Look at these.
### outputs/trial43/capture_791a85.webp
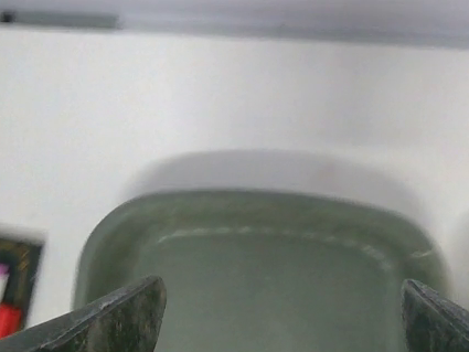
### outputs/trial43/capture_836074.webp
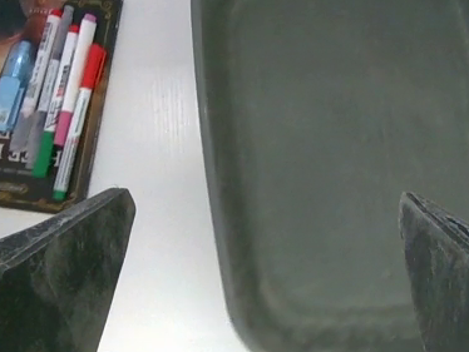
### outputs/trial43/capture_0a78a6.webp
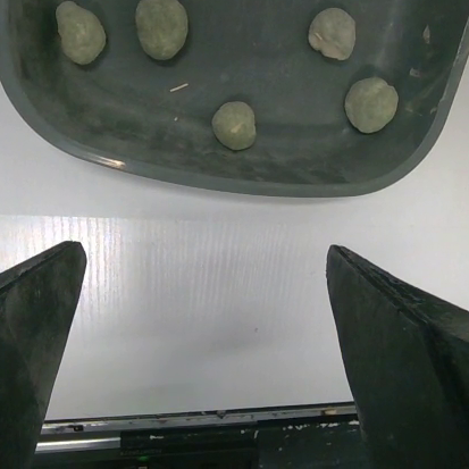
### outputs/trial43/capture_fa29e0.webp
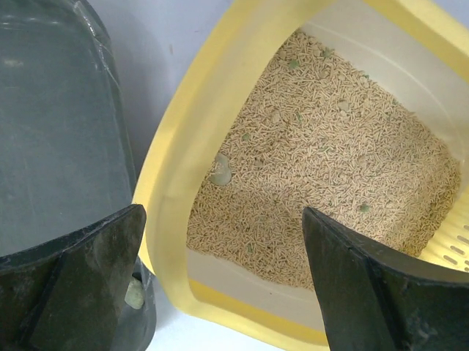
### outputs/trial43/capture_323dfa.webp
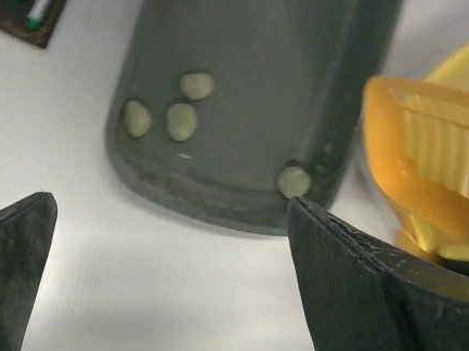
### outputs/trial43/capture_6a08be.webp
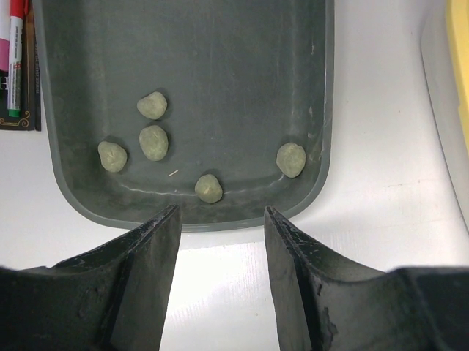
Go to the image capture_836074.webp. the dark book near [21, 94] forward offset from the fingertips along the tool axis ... 23.3 centimeters
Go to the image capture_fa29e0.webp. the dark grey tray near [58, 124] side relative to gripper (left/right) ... Left
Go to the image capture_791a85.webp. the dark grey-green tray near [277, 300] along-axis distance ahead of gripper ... 10.7 centimeters
